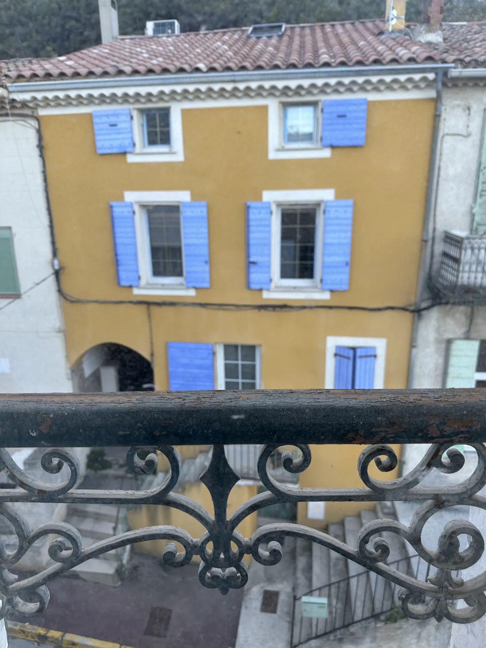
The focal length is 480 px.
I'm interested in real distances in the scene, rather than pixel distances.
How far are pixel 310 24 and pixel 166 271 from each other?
5.18 meters

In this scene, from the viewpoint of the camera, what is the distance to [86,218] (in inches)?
278

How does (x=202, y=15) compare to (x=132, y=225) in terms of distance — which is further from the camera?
(x=202, y=15)

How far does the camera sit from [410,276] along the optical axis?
654 cm

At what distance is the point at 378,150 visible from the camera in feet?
20.3

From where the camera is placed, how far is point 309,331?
7000 mm

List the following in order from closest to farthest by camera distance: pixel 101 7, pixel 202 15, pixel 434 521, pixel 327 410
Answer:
pixel 327 410 → pixel 434 521 → pixel 101 7 → pixel 202 15

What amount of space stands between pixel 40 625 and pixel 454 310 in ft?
22.8

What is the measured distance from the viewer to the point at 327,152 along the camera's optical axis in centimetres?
628

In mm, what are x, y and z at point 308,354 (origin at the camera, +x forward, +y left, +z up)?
(7113, -972, -451)

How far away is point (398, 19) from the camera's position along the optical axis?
7.00 metres

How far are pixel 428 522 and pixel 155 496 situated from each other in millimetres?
6113

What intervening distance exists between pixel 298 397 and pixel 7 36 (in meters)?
16.9

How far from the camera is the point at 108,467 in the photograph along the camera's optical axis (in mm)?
8180

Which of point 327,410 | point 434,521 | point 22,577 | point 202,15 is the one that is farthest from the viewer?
point 202,15

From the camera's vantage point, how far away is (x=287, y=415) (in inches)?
30.0

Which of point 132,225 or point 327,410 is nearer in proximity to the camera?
point 327,410

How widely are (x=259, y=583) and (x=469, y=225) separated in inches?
232

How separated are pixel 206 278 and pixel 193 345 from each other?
105cm

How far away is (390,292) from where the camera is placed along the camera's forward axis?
663 cm

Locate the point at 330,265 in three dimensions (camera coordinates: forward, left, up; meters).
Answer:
(6.62, -1.20, 0.81)

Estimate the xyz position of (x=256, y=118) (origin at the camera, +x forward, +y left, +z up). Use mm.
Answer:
(6328, -182, 2712)

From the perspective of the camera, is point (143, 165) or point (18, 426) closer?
point (18, 426)
